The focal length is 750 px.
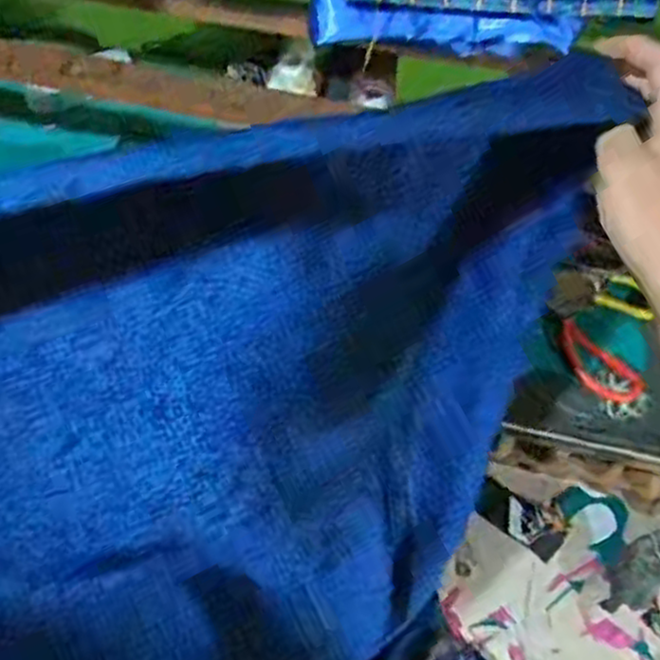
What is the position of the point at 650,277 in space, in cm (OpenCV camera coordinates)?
(15.9, -2.6, 37.0)

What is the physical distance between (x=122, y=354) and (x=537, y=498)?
3.237 ft

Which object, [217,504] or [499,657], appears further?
[499,657]

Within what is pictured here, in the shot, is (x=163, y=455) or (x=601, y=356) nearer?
(x=163, y=455)

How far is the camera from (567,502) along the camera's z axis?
4.619 ft

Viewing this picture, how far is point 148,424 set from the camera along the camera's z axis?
2.029ft

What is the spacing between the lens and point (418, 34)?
51.5 centimetres

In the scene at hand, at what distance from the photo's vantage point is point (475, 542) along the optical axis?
136.6cm

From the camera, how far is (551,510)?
1396mm

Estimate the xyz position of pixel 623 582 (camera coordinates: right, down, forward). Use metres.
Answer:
(0.509, 0.436, 1.330)

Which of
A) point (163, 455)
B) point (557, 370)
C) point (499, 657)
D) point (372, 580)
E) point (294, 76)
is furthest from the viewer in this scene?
point (499, 657)

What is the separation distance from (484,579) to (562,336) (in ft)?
2.228

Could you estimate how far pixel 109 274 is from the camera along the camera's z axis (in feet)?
2.026

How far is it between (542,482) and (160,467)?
93.8 cm

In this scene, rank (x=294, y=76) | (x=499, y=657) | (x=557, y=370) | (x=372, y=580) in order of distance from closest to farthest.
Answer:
(x=372, y=580) → (x=557, y=370) → (x=294, y=76) → (x=499, y=657)

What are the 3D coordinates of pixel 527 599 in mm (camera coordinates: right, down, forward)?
(346, 470, 1341)

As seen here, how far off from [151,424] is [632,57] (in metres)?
0.444

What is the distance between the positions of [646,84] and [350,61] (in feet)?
2.028

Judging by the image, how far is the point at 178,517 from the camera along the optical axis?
616 millimetres

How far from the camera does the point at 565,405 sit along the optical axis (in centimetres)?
80.7

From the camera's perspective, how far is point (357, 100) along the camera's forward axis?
37.22 inches

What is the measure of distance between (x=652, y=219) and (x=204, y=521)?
424 mm

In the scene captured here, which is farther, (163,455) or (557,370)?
(557,370)
